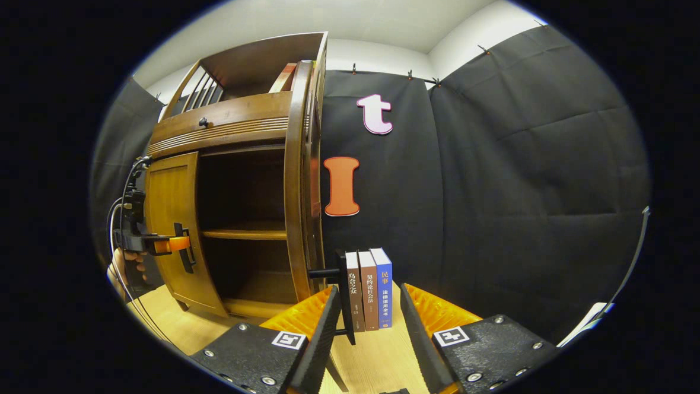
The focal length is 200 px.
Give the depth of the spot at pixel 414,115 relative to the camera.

1.023 m.

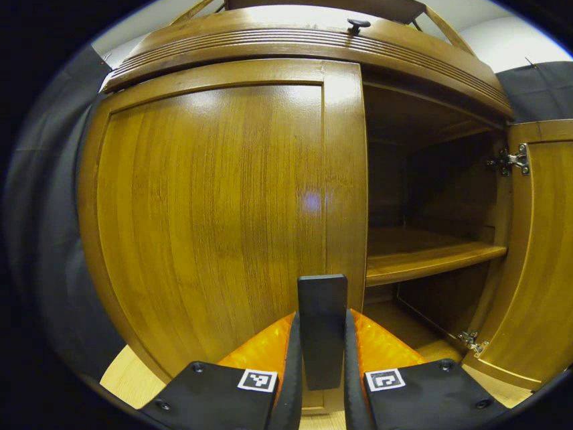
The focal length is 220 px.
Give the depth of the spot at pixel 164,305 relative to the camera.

0.166 m.

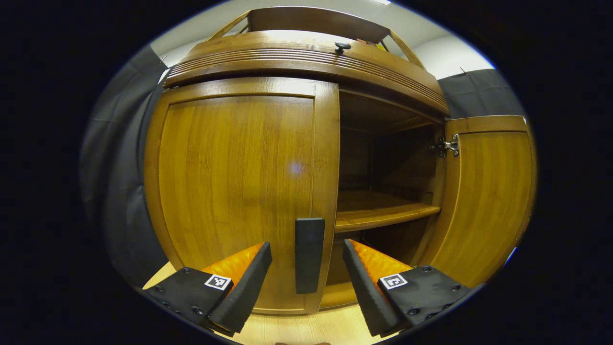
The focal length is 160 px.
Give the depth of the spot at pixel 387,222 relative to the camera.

0.215 m.

